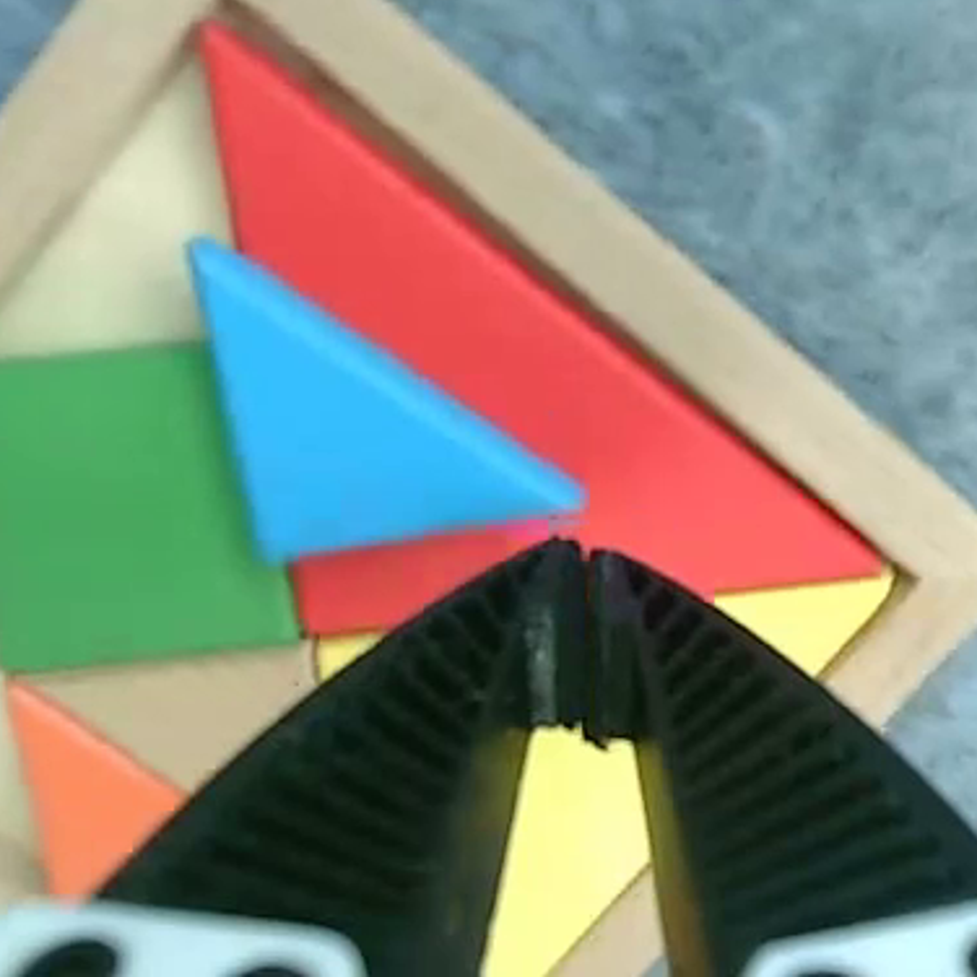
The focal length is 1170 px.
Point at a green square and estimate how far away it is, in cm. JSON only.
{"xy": [100, 513], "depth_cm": 13.0}
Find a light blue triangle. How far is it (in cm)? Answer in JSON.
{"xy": [349, 417], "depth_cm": 12.5}
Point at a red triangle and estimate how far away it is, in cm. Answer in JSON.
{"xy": [453, 341], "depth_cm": 12.9}
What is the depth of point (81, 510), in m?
0.13
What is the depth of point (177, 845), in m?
0.08
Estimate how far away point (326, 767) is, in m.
0.09
